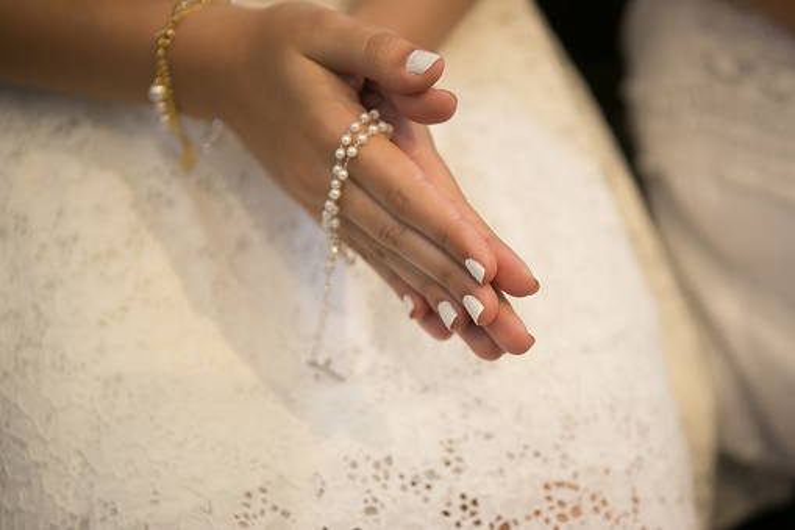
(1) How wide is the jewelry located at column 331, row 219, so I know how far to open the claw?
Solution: 0.6 centimetres.
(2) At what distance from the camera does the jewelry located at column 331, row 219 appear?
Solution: 40.0 centimetres.
